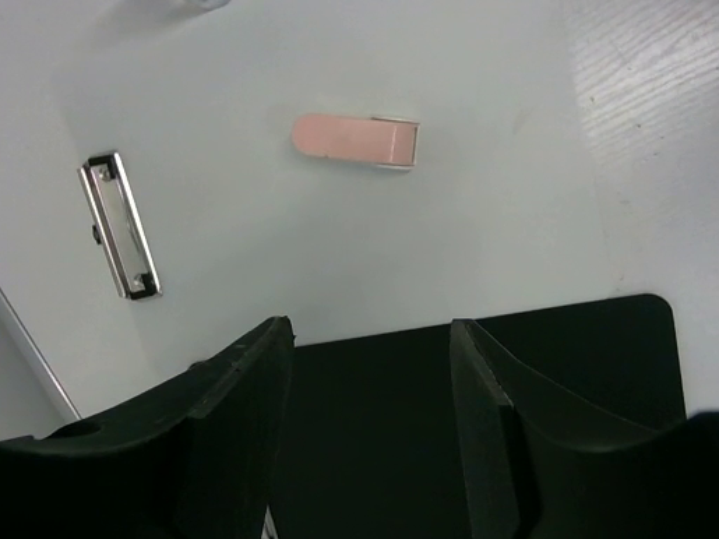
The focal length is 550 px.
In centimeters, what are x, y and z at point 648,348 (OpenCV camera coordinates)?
(16.4, 4.5, 29.9)

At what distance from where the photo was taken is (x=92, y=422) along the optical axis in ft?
0.267

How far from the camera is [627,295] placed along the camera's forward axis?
297mm

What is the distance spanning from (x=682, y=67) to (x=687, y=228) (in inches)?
3.27

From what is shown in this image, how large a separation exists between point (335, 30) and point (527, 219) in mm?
151

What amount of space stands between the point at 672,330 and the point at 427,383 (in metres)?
0.144

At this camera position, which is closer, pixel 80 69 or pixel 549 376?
pixel 549 376

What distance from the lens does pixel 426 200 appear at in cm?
31.3

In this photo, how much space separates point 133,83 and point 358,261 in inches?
6.98

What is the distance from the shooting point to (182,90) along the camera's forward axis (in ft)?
1.099

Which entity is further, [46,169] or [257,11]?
[46,169]

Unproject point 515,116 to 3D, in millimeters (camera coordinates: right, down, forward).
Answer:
(85, -83, 291)

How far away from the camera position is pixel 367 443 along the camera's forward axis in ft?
1.171

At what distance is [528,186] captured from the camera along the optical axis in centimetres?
29.7

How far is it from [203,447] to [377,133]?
22.7 cm

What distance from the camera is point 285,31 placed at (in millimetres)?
312

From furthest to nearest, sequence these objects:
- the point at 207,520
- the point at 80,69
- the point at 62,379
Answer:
the point at 62,379, the point at 80,69, the point at 207,520

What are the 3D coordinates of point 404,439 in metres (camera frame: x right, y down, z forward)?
(0.029, 0.109, 0.350)

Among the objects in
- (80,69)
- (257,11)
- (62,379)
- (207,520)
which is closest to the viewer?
(207,520)

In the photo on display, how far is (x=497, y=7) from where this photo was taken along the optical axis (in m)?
0.281

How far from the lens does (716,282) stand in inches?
11.16

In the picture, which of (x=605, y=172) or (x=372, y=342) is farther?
(x=372, y=342)

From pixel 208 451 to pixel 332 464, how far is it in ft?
0.989
